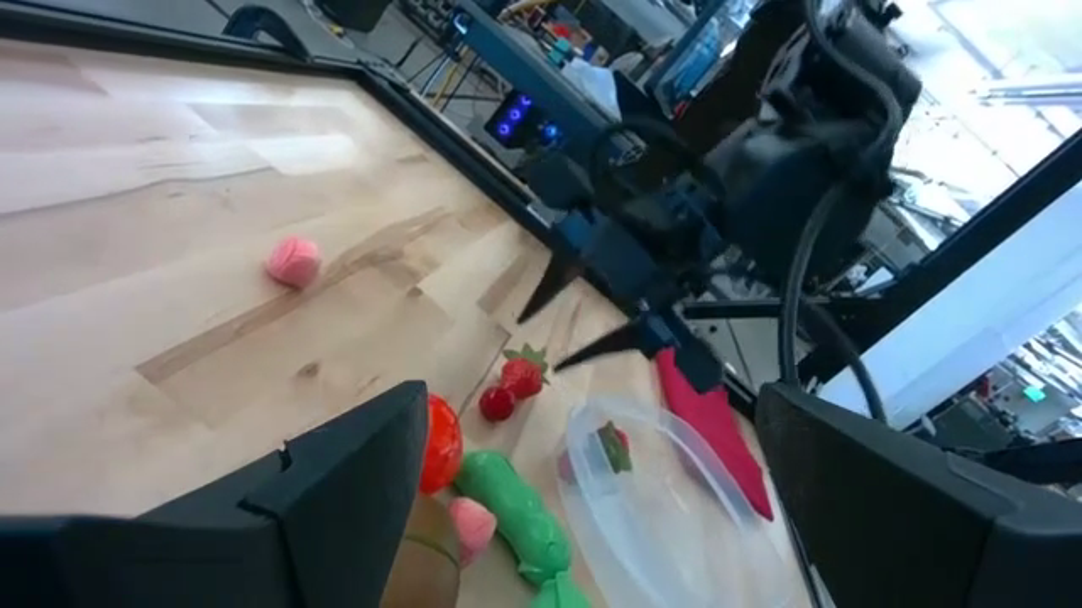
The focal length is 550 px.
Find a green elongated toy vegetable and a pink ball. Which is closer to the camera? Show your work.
Green elongated toy vegetable: pixel (491, 482), depth ≈ 32.5 cm
Pink ball: pixel (295, 255), depth ≈ 36.3 cm
Depths: 32.5 < 36.3
Closer: green elongated toy vegetable
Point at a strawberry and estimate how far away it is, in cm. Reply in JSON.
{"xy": [524, 370], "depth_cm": 42.8}
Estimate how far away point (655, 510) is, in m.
0.455
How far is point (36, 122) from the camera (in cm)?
33.6
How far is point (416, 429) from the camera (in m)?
0.097
